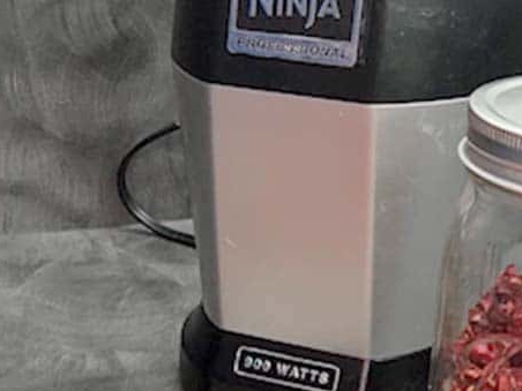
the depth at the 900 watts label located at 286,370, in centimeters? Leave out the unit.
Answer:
81.1
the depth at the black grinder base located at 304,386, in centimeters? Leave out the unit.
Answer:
80.8
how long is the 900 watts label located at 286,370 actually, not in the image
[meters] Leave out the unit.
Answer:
0.039
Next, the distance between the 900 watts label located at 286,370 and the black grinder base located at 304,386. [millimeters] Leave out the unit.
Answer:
9
